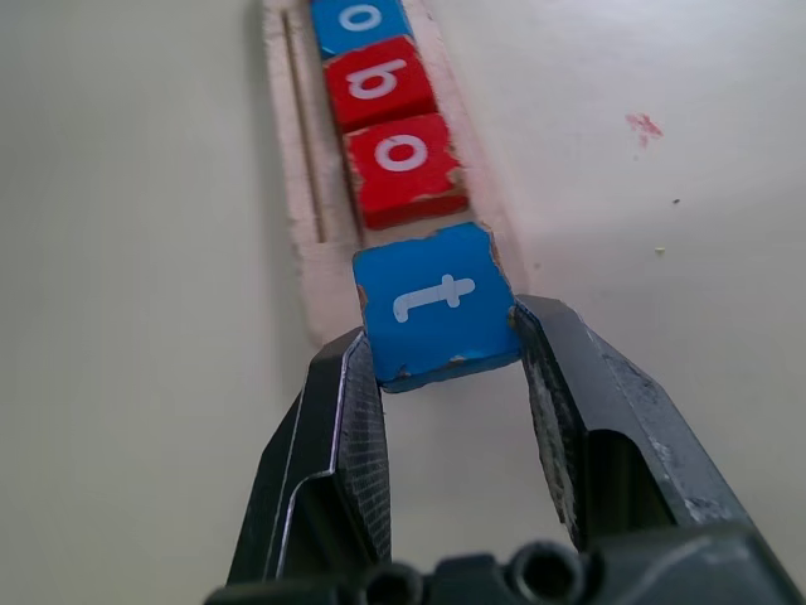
- In the real world, how wide is the blue letter block at pixel (x=435, y=295) in inches? Digits only.
= 1.2
